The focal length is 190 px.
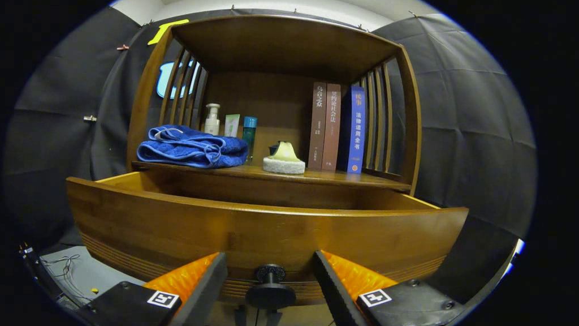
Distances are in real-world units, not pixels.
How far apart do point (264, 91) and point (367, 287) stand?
65.2 centimetres

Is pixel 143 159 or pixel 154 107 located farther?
pixel 154 107

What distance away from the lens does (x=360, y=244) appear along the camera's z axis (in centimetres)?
14.3

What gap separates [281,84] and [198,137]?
1.420 feet

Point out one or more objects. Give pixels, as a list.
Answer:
- countertop [346,178]

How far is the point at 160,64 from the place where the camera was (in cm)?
26.5

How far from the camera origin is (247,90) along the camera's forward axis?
593mm

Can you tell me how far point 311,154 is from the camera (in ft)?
1.550

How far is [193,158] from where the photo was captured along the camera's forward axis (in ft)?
0.867

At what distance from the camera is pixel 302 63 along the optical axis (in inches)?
19.90

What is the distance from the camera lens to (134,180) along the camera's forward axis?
228mm

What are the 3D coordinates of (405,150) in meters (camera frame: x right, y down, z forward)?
(0.239, -0.035, 0.327)

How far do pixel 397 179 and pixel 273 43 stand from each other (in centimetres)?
47.9

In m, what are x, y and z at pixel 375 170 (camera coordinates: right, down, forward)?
(0.222, 0.018, 0.445)

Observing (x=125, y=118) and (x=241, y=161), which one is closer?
(x=241, y=161)

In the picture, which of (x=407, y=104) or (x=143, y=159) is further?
(x=407, y=104)

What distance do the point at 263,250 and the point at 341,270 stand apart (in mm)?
65

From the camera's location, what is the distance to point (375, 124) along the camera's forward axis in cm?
45.9
